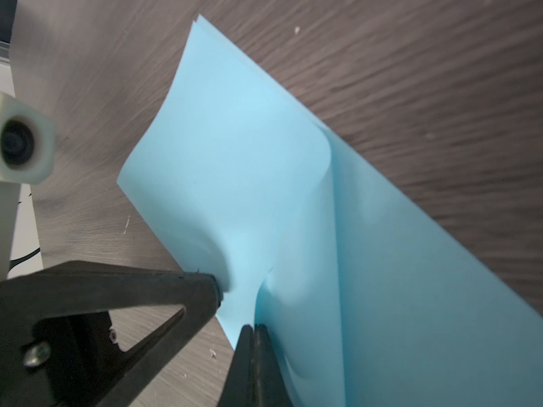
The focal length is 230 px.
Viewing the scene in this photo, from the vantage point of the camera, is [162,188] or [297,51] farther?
[162,188]

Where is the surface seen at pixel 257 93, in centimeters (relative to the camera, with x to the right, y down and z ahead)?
(-0.6, -3.9, 8.6)

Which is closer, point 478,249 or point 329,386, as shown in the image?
point 478,249

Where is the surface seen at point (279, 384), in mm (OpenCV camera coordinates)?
(2, 47, 62)

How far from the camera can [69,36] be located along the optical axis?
0.204m

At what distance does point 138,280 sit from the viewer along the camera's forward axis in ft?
0.287

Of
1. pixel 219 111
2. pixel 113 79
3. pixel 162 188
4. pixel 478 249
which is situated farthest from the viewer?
pixel 113 79

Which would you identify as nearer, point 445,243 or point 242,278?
point 445,243

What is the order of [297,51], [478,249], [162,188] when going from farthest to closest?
1. [162,188]
2. [297,51]
3. [478,249]

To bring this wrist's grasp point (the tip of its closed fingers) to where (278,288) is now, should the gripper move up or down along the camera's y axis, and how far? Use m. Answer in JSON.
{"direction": "up", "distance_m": 0.021}

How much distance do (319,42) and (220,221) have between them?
7.4 centimetres

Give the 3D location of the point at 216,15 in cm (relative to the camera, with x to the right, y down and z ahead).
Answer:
(-2.3, -7.4, 9.4)

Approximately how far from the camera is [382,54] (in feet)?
0.207

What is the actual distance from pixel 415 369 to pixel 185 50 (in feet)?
0.475

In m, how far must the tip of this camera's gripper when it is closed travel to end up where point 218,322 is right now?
0.031

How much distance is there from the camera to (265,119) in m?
0.084

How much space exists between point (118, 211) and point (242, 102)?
0.146m

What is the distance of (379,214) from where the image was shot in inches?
2.61

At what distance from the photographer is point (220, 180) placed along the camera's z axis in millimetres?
100

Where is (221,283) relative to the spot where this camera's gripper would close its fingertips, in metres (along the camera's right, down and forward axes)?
(-0.018, -0.015, 0.015)

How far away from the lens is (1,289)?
0.216 feet

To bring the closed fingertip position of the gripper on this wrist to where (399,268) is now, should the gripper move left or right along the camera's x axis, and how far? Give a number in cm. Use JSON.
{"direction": "right", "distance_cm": 4.2}

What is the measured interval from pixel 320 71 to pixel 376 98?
0.064ft

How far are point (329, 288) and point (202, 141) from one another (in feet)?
0.261

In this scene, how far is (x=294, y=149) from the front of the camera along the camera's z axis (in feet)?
0.259

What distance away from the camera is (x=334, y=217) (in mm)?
73
